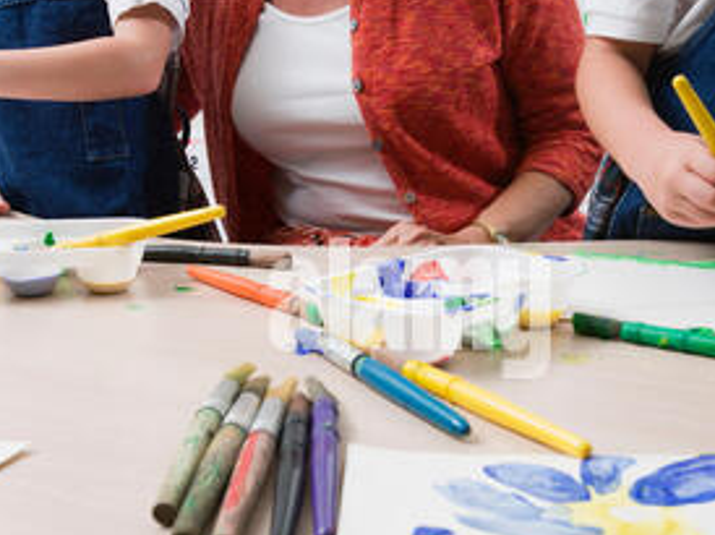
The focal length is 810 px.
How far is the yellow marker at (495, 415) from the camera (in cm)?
39.6
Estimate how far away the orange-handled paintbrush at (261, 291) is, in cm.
57.7
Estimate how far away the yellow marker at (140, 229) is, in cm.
60.5
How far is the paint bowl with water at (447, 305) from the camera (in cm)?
49.6
